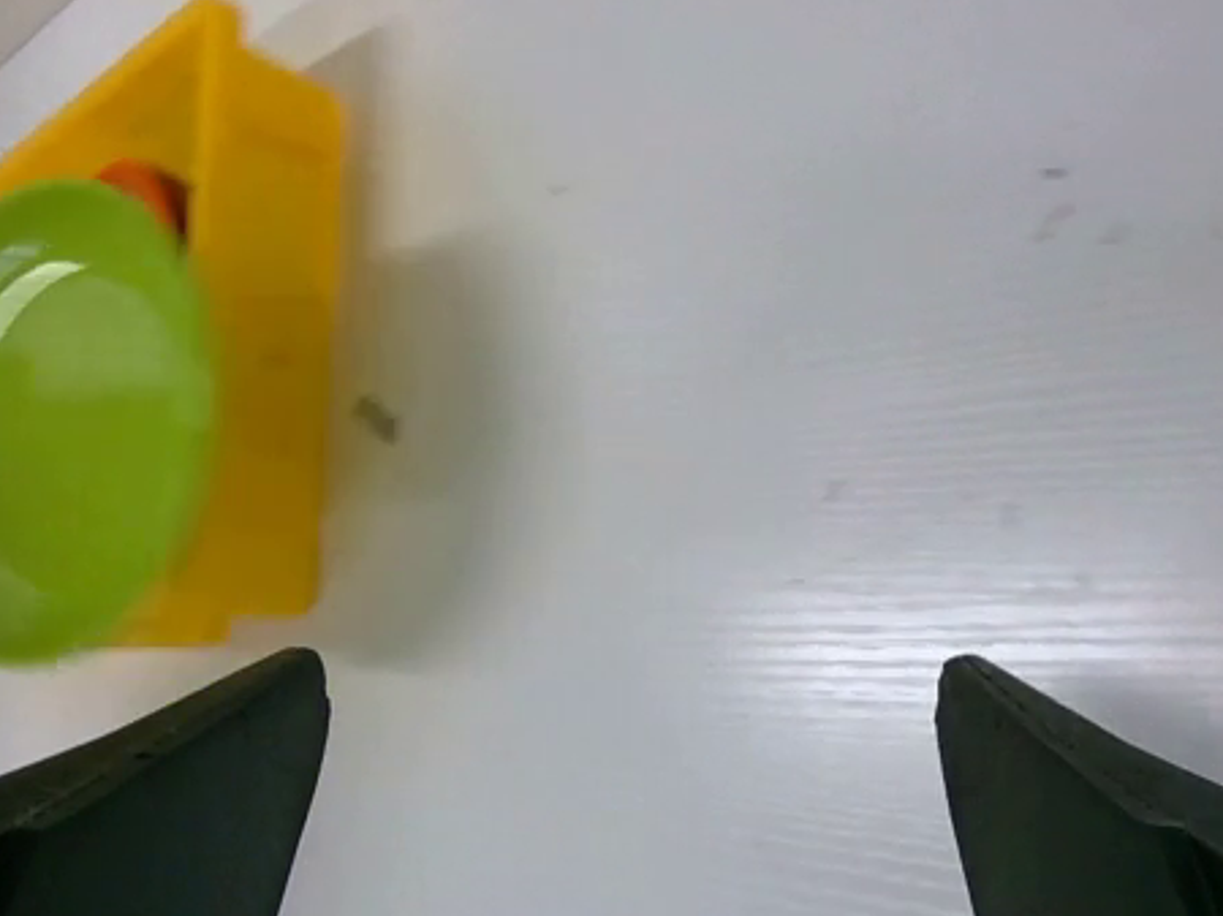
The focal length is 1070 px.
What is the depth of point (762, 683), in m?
0.28
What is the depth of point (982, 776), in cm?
12.8
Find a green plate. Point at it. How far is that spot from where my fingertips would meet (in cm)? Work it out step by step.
Where the fingertips would meet: at (626, 678), depth ~ 14.9 cm
Green plate: at (50, 417), depth ~ 36.4 cm
Ahead = object depth - fingertip depth = 36.4 - 14.9 = 21.5 cm
Right of the fingertips ~ -20.7 cm
Down from the fingertips ~ -6.2 cm
Total distance = sqrt(ahead**2 + right**2 + down**2) = sqrt(21.5**2 + (-20.7)**2 + (-6.2)**2) = 30.5 cm
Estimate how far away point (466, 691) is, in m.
0.35
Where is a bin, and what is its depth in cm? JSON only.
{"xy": [278, 254], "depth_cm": 40.7}
